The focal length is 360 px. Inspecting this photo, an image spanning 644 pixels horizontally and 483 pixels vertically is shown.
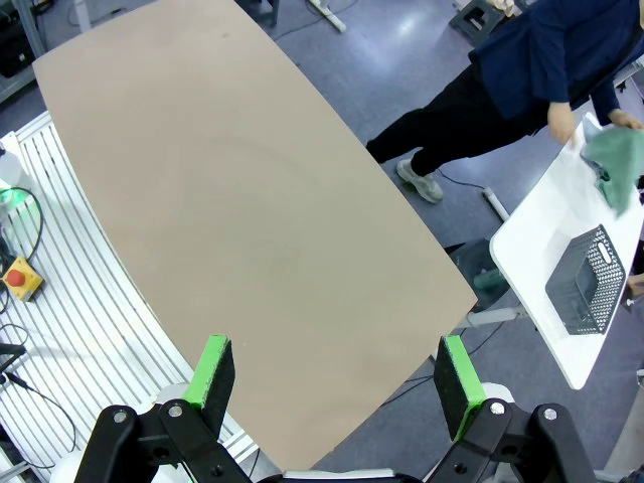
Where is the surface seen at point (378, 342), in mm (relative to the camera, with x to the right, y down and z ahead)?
(115, 195, 737)

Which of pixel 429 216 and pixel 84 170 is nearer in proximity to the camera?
pixel 84 170

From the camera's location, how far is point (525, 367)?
1899 mm

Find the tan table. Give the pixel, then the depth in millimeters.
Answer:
(232,192), 730 millimeters

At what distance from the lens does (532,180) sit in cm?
234.9

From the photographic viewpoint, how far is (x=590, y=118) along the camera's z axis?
132.1 centimetres

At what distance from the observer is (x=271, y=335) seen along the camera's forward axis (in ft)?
2.227

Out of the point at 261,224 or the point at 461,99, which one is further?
the point at 461,99

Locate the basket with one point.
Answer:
(586, 283)

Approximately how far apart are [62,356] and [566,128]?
1456 millimetres

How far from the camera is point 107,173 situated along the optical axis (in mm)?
659

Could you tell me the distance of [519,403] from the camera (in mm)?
1827

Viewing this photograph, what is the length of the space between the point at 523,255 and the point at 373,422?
107.0cm

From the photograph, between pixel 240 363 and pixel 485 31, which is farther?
pixel 485 31

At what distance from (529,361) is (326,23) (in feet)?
8.421

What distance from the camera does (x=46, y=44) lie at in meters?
1.582

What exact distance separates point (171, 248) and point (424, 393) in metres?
1.477

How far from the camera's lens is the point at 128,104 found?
70.8 cm

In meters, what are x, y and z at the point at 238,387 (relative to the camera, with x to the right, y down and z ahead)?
(-0.158, 0.259, 0.635)
